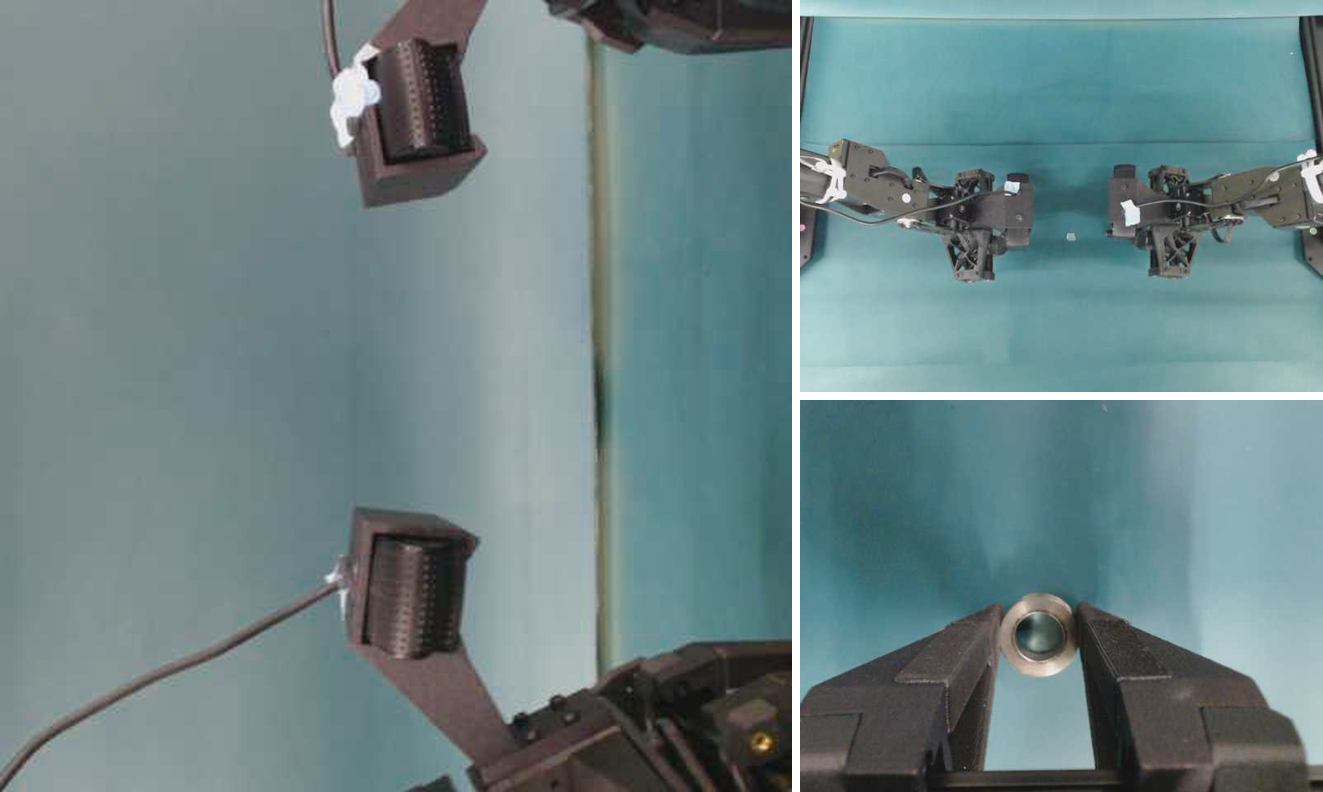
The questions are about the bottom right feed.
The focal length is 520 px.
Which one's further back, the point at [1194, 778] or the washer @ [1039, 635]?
The washer @ [1039, 635].

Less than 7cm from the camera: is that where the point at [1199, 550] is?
No.

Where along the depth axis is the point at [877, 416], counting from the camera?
15.8cm.

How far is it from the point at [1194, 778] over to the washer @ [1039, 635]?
9.0cm.

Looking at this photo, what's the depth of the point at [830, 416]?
15.7cm.

